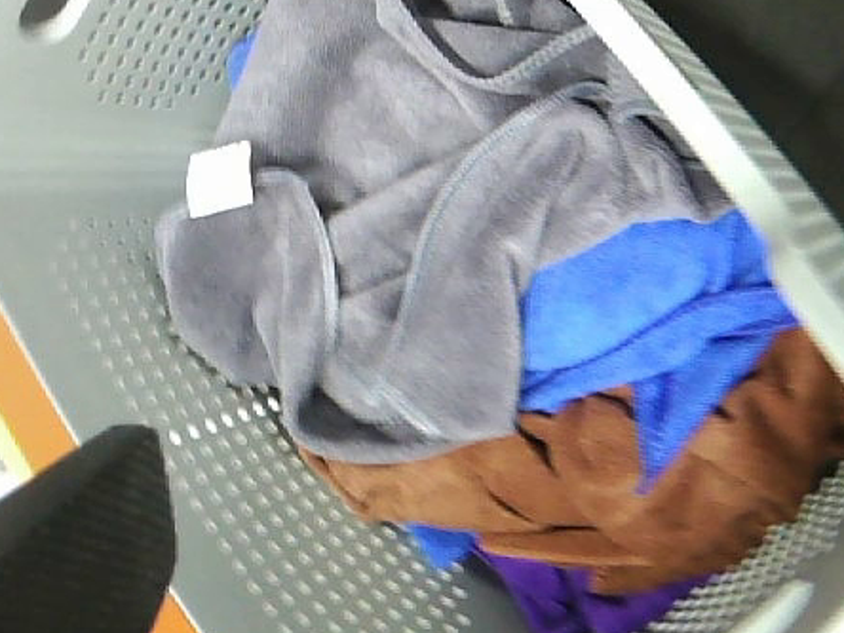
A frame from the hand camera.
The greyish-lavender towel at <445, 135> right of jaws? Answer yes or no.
No
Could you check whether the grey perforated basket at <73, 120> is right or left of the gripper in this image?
left
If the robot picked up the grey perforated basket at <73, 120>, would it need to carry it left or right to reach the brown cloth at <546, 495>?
right
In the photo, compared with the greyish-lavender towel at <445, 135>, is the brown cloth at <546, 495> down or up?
down
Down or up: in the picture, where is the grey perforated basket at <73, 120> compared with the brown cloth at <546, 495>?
up
